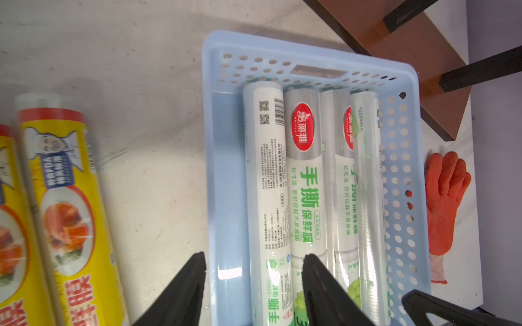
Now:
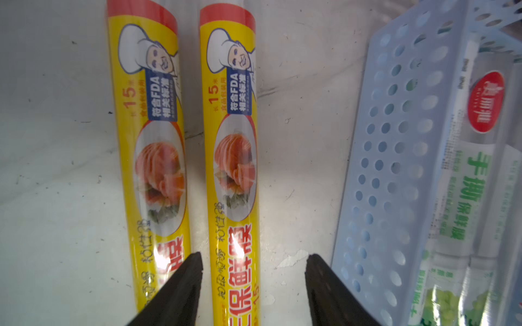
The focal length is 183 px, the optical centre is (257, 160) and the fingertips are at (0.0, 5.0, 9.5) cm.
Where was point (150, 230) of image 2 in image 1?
out of view
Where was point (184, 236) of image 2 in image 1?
[26, 298]
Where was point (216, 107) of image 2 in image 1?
[37, 186]
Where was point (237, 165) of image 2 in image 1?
[62, 228]
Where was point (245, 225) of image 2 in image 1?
[82, 276]
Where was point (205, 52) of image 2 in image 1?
[23, 145]
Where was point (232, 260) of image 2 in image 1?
[73, 311]
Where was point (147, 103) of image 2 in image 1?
out of view
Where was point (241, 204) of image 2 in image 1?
[73, 260]
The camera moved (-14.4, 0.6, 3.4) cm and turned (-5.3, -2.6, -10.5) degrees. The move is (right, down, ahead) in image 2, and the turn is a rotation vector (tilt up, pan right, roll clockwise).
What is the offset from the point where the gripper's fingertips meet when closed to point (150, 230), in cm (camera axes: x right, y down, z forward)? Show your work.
Same point in image 1: out of view, so can't triangulate
Estimated depth ≈ 11.5 cm
Right of the camera ≈ -6.7 cm
Down from the camera ≈ 4.1 cm
From the fingertips = (right, down, depth) - fingertips = (-6.7, 4.1, 11.5) - (0.0, 5.0, 9.5) = (-6.7, -0.9, 2.0) cm
Between the fingers? no
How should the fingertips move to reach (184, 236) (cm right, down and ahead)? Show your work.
Same point in image 1: (26, 298)
Lens distortion: small
Corrected for the turn = (26, 298) rotated by (5.3, 2.6, 10.5) degrees = (40, 229)
Disparity in x = 40 - 184 = -144 px
Pixels from centre = 40 - 257 = -217 px
Depth = (focal length × move right - pixels from centre × move ahead) / disparity = (183 × (-14.4) - (-217) × 3.4) / (-144) = (-2635.2 - (-737.8)) / (-144) = -1897.4 / (-144) = 13.2 cm
Right of the camera ≈ -5.3 cm
Down from the camera ≈ 5.1 cm
From the fingertips = (right, down, depth) - fingertips = (-5.3, 5.1, 13.2) - (0.0, 5.0, 9.5) = (-5.3, 0.1, 3.7) cm
Between the fingers? no
